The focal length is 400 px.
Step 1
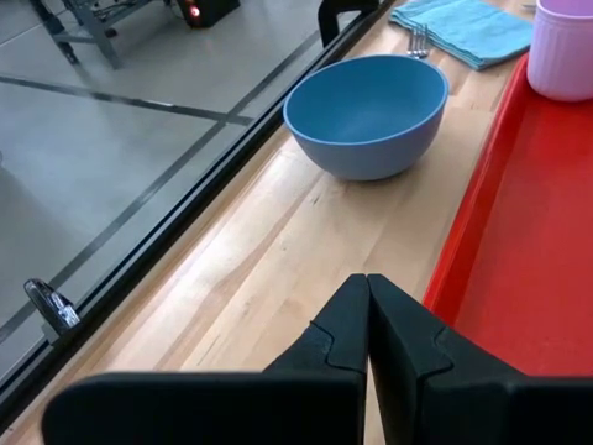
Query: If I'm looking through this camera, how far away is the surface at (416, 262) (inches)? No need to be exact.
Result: It's 12 inches away.
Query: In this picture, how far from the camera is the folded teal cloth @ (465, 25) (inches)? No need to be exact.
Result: The folded teal cloth @ (465, 25) sits about 22 inches away.
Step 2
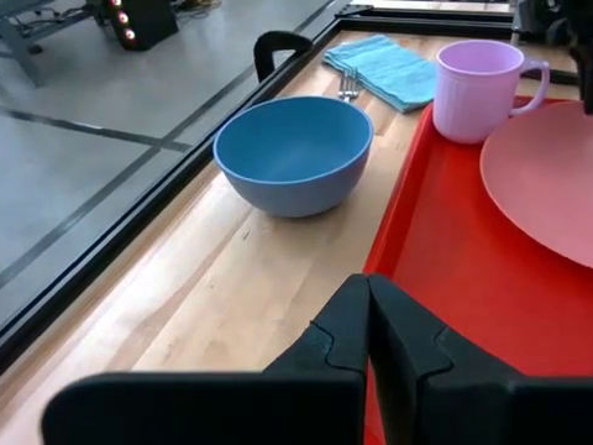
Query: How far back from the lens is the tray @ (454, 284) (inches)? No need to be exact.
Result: I'd estimate 13 inches.
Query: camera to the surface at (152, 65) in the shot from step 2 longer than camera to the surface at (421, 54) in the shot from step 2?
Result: Yes
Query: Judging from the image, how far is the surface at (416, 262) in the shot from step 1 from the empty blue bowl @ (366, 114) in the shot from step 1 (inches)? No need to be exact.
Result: My estimate is 8 inches.
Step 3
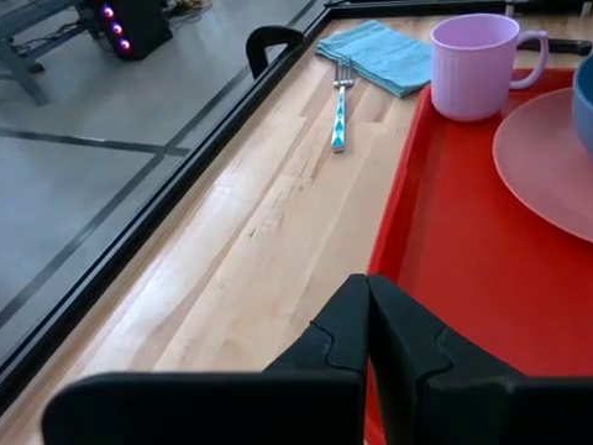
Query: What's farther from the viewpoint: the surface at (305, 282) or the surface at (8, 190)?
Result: It's the surface at (8, 190).
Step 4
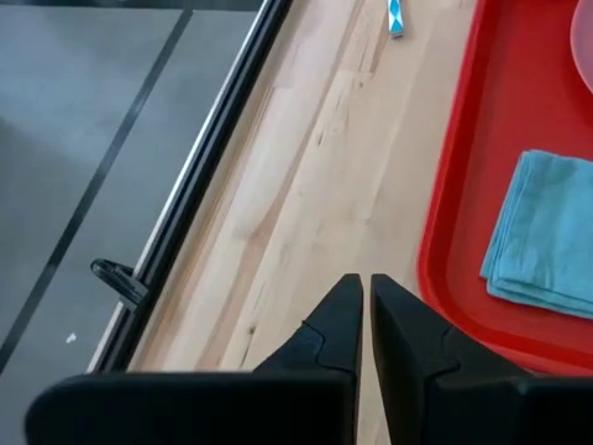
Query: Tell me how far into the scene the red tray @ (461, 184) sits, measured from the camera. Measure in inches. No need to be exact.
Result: 13 inches or so.
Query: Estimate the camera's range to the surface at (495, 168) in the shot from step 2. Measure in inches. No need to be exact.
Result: The depth is 15 inches.
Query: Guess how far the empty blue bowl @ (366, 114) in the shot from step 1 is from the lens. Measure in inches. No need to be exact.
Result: About 17 inches from the camera.
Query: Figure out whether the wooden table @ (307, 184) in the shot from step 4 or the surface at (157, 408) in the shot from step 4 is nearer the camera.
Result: It looks like the surface at (157, 408) in the shot from step 4 is nearer.
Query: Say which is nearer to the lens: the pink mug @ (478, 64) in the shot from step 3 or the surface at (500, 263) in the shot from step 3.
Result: The surface at (500, 263) in the shot from step 3 is nearer.
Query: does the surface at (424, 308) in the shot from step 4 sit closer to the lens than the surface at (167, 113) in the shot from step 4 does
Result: Yes
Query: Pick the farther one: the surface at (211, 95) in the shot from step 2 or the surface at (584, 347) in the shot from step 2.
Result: the surface at (211, 95) in the shot from step 2
